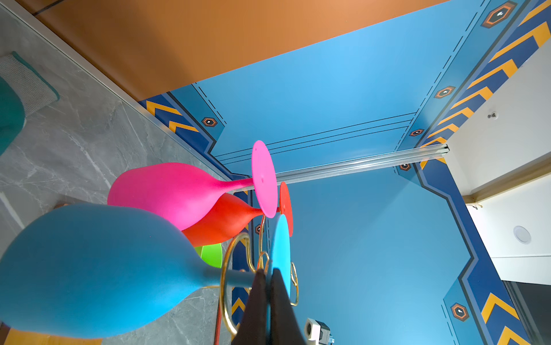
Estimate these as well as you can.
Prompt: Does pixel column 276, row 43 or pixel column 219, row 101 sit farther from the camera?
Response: Pixel column 219, row 101.

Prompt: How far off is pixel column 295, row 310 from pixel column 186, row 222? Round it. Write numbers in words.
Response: Seventy-four centimetres.

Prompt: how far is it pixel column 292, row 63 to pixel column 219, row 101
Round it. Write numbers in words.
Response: Twenty-two centimetres.

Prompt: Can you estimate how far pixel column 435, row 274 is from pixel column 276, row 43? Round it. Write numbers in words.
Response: Eighty-seven centimetres.

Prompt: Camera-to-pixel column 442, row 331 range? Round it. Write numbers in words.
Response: Sixty-two centimetres.

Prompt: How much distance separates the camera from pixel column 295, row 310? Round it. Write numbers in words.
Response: Seventy-six centimetres.

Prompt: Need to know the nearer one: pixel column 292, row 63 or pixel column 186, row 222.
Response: Pixel column 186, row 222.

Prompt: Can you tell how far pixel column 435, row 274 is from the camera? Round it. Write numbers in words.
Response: Sixty-eight centimetres.

